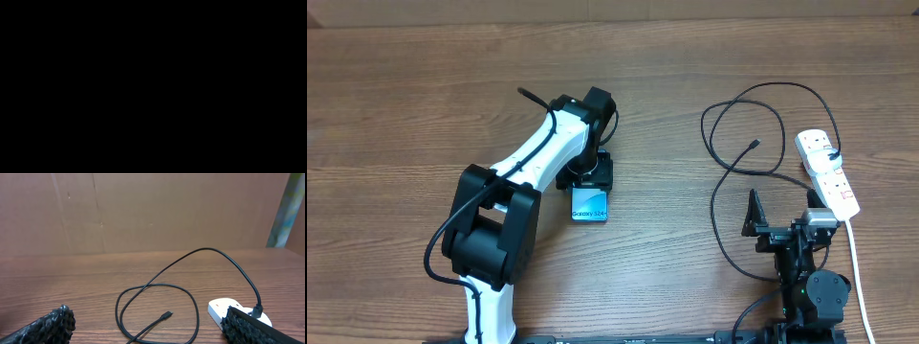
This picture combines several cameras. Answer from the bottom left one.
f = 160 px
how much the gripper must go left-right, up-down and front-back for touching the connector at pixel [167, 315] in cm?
3.2 centimeters to the right, 17.1 centimeters down, 17.1 centimeters forward.
